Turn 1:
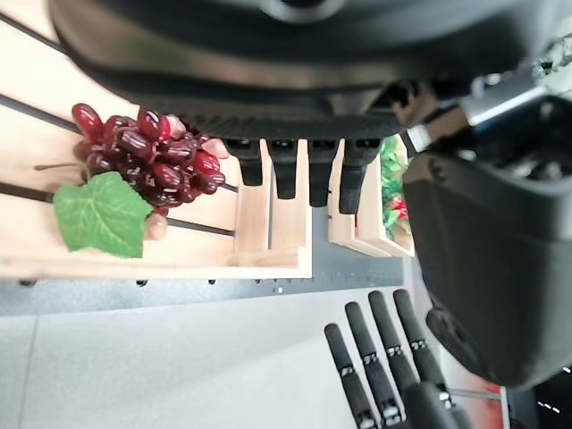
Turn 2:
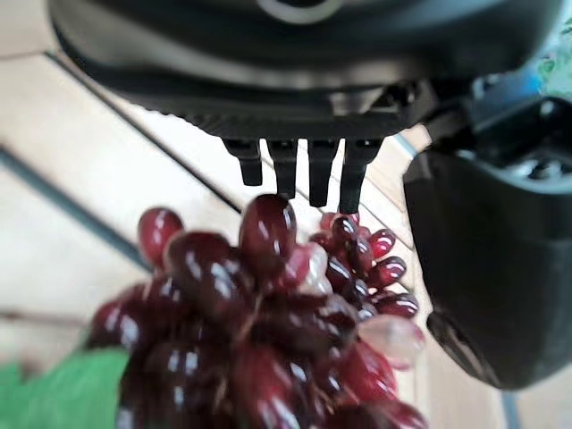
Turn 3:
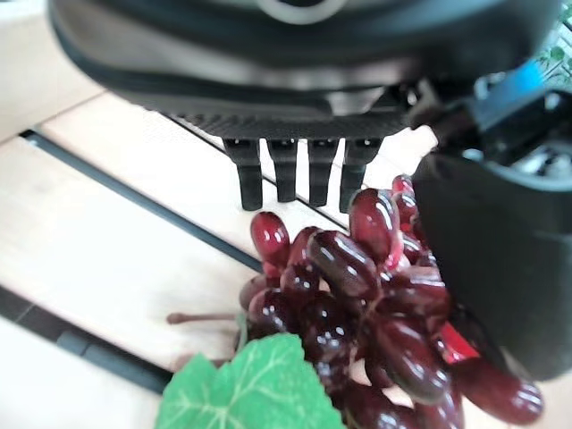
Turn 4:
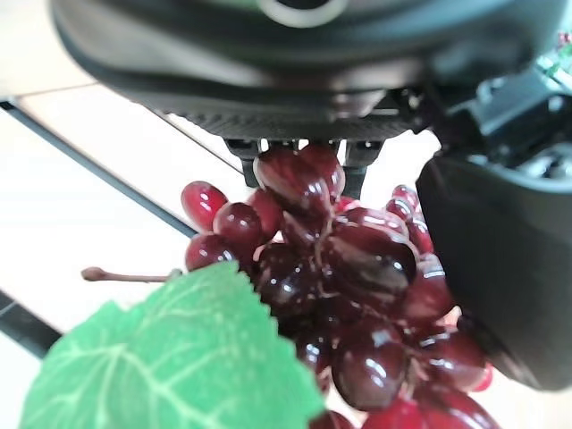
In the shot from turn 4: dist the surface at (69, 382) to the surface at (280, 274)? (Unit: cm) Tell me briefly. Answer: It's about 5.7 cm.
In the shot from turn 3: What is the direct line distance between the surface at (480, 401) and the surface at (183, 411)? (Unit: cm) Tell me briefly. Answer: The distance is about 8.4 cm.
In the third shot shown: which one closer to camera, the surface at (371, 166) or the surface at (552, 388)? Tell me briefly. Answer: Pretty sure it's the surface at (552, 388).
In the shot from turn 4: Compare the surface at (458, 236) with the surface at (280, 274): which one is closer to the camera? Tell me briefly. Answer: The surface at (458, 236) is closer.
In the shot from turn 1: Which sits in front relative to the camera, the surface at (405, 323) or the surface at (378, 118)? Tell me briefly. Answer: It's the surface at (378, 118).
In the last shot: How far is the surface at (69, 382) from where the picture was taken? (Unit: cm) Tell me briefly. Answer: Roughly 6.3 cm.
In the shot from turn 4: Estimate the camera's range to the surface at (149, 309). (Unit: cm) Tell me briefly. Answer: 6.5 cm or so.
